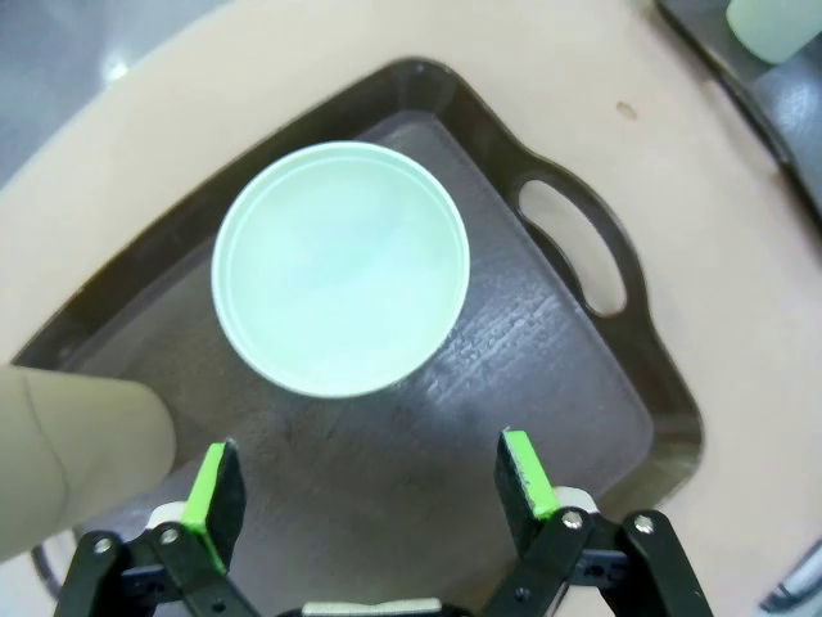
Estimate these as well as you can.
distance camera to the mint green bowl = 0.21 m
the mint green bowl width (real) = 0.11 m
